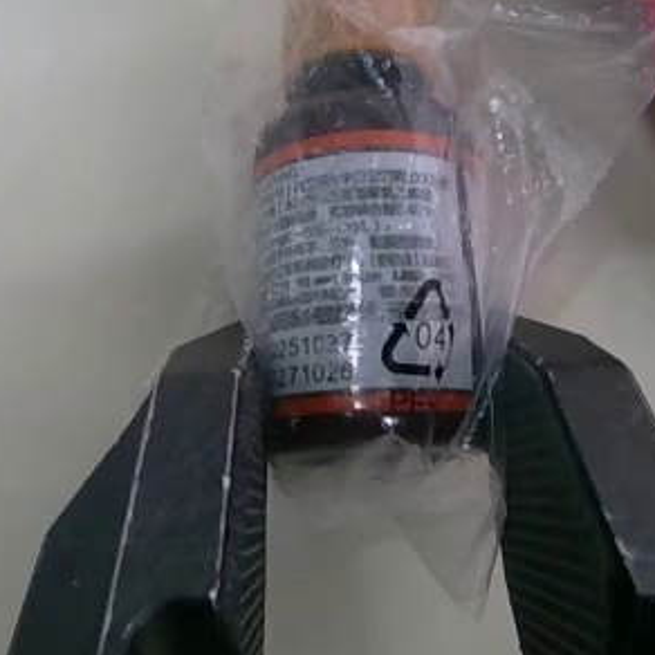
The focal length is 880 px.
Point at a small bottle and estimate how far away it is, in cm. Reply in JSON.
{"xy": [371, 344], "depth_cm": 8.1}
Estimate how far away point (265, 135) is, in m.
0.10
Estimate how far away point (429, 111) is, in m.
0.09
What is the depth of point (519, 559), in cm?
7.7
